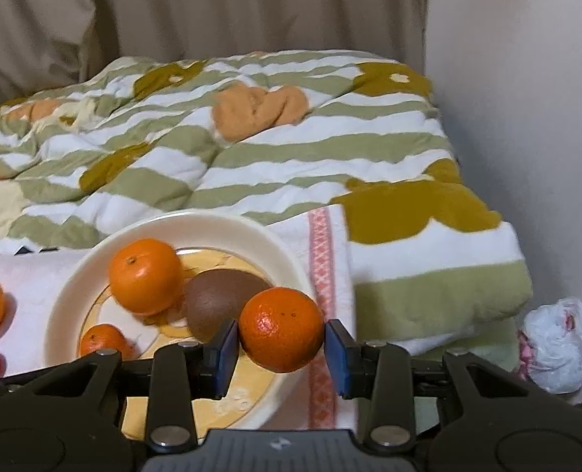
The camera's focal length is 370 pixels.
I want to know how far the striped flowered quilt at (224,156) is from the camera. 747 millimetres
What distance separates the white plastic bag at (558,344) from the camera? 471 millimetres
Compare pixel (301,259) with the kiwi at (219,304): which one is closer to the camera? The kiwi at (219,304)
closest to cam between pixel (306,423) and pixel (68,266)? Pixel (306,423)
For pixel (265,27) and pixel (158,125), which is farther from the camera? Pixel (265,27)
Does pixel (234,116) lie farther from the camera than pixel (389,159)? Yes
Please determine how far apart the white plastic bag at (558,344) and the kiwi at (219,304) are. 548 millimetres
Please give distance of the striped flowered quilt at (224,156) from pixel (265,27). 713 millimetres
